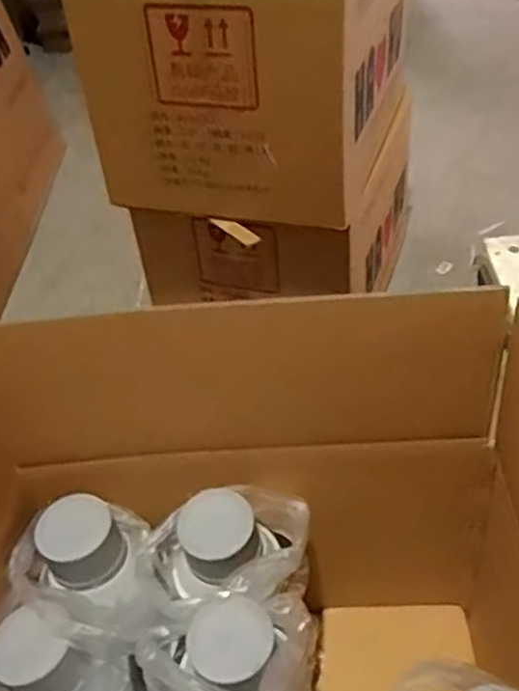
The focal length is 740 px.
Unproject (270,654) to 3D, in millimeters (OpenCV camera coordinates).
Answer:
(12, 333, 793)

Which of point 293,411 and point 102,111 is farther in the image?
point 102,111

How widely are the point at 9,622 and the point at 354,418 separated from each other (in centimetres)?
49.6

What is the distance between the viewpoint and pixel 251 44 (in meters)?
1.147

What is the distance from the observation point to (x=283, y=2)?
3.564 feet

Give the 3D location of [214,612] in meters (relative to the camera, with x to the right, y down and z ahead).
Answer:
(-0.050, 0.298, 0.822)

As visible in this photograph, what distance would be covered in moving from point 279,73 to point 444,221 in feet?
3.637

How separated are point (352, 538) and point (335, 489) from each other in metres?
0.099

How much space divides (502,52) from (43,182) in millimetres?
1649

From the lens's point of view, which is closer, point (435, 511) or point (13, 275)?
point (435, 511)

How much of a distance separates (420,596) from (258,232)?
0.723m

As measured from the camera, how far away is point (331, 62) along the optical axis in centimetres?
114.6

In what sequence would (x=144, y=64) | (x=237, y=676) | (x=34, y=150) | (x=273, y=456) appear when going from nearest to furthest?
(x=237, y=676)
(x=273, y=456)
(x=144, y=64)
(x=34, y=150)

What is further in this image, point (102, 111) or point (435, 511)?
point (102, 111)

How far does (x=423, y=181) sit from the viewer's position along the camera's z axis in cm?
215.9

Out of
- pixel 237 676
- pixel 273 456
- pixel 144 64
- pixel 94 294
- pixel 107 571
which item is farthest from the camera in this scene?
pixel 94 294

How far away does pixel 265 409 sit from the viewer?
1.017 metres

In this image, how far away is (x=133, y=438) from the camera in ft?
3.375

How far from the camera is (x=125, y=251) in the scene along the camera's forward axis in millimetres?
2038

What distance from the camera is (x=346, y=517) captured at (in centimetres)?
112.3

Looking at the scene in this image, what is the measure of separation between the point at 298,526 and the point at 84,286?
1.231m

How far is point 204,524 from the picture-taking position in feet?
2.975

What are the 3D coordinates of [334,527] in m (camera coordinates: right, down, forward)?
(0.116, 0.281, 1.135)
